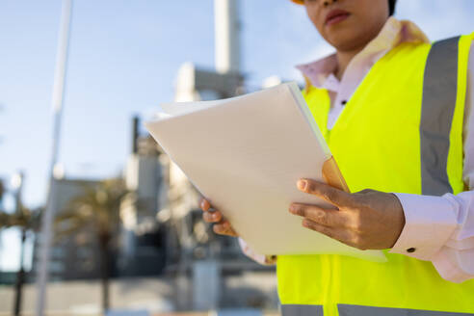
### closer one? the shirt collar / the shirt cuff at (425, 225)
The shirt cuff

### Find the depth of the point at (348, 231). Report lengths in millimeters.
799 mm

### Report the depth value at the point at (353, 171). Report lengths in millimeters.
960 mm

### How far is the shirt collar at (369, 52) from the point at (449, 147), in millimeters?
246 mm

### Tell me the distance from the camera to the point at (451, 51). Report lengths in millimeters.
935 mm

